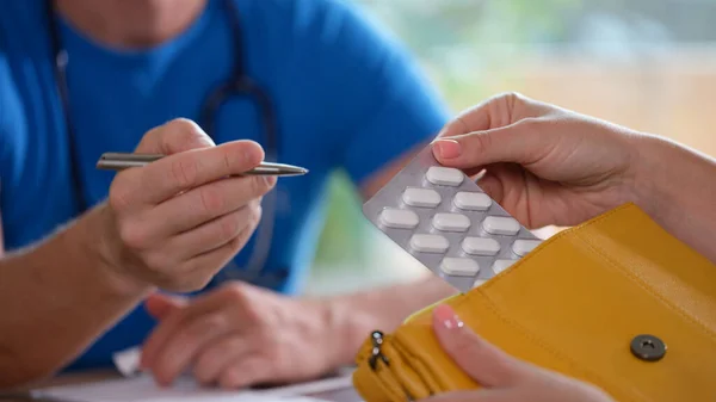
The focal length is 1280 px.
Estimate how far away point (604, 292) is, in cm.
67.7
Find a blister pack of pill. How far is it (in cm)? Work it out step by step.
Location: (448, 223)
Endpoints: (383, 186), (516, 260)
Span in the image = √((516 − 383)² + (260 − 186)²) = 152 px
Actual span ≈ 8.3 cm
Distance from the camera = focal length × actual span / span in the image = 1280 × 8.3 / 152 = 69.9 cm
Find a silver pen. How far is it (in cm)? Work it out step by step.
Location: (152, 158)
Endpoints: (99, 160), (307, 172)
Span in the image = √((307 − 99)² + (172 − 160)²) = 208 px
Actual span ≈ 12.0 cm
Distance from the camera = focal length × actual span / span in the image = 1280 × 12.0 / 208 = 73.8 cm
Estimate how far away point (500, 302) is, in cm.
66.3
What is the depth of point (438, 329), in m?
0.639
